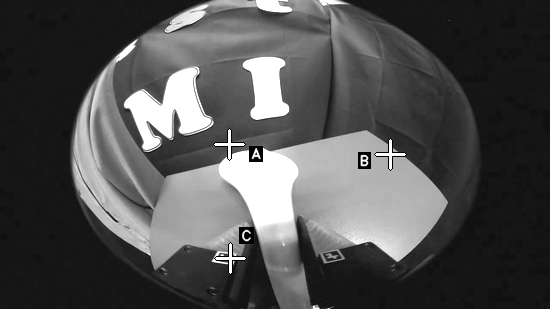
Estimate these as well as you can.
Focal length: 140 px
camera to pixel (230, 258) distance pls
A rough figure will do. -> Depth: 0.06 m.
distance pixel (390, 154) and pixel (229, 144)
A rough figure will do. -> They're about 0.60 m apart.
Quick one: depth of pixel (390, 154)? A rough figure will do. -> It's about 0.23 m away.
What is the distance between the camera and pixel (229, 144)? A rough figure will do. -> Somewhere near 0.61 m.
